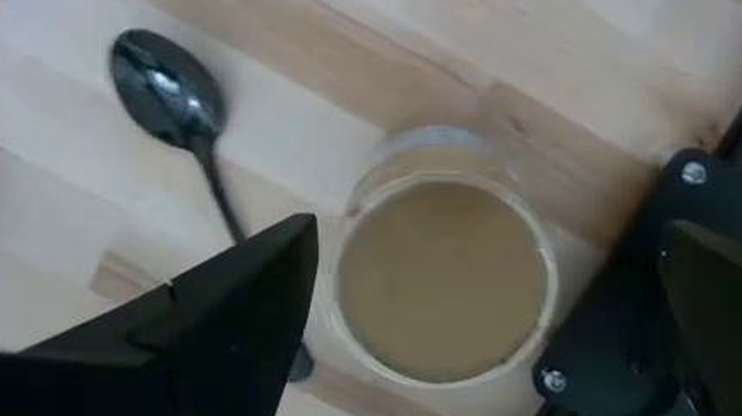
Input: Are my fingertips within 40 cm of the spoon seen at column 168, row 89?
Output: Yes
